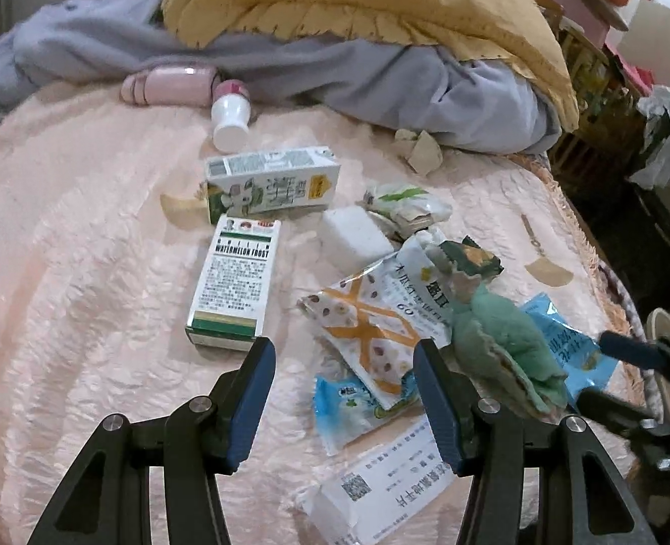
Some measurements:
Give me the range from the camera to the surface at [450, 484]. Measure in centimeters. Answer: Approx. 14.1 cm
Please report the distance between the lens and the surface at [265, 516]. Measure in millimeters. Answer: Approx. 132 mm
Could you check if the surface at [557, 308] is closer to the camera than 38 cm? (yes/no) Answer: Yes
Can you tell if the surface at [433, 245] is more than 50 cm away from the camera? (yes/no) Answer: No
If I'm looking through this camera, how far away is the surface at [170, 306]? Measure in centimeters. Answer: Approx. 20.5 cm
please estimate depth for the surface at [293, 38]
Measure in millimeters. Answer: Approx. 312 mm
